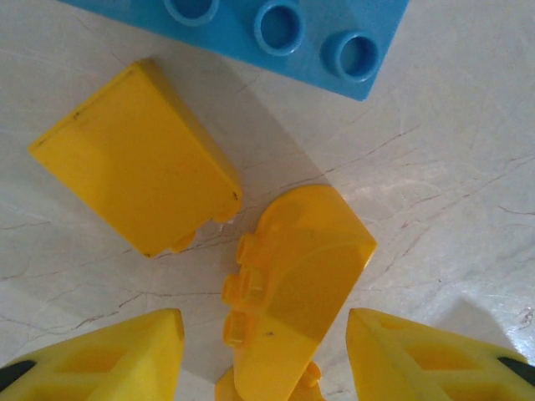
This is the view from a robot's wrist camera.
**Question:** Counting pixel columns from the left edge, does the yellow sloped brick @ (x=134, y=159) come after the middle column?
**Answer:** no

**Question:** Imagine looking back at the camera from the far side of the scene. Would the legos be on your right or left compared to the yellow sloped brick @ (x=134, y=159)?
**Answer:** left

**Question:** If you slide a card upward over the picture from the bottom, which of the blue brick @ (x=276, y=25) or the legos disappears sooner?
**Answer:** the legos

